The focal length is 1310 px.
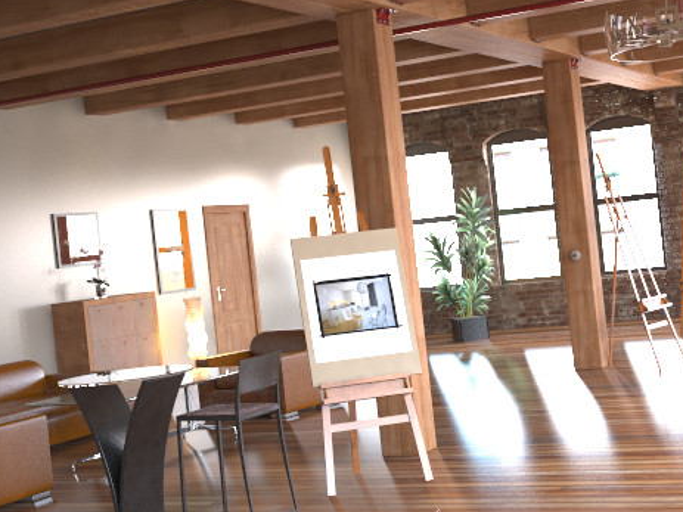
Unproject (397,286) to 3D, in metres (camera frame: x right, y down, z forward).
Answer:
(0.36, 0.20, 8.28)

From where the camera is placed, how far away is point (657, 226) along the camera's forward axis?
1751cm

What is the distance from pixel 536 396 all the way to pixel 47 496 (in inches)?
173

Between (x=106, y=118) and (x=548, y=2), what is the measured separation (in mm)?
6328

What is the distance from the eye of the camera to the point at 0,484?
28.1 feet

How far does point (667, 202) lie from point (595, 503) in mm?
11046

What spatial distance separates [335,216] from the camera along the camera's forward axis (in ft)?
27.4

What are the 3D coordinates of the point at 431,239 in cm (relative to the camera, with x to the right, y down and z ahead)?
(124, -22, 1791)

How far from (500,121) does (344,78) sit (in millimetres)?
9479

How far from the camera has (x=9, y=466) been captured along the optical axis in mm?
8660

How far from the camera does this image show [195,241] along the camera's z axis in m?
15.4

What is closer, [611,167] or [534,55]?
[534,55]

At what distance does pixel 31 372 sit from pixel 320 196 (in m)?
6.74

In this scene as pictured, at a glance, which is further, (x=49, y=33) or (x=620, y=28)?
(x=49, y=33)

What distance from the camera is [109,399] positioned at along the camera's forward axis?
7.29 metres

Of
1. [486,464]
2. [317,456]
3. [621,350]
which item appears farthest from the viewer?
[621,350]

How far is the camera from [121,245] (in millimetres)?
14133

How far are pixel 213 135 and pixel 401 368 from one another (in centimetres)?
829

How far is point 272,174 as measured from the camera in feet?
55.9

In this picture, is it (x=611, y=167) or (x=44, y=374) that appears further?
(x=611, y=167)

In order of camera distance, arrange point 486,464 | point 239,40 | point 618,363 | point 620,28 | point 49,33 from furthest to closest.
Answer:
point 618,363, point 239,40, point 49,33, point 486,464, point 620,28

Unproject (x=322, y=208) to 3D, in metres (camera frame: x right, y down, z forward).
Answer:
(-0.26, -0.66, 18.17)

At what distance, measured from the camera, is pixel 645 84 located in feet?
53.3
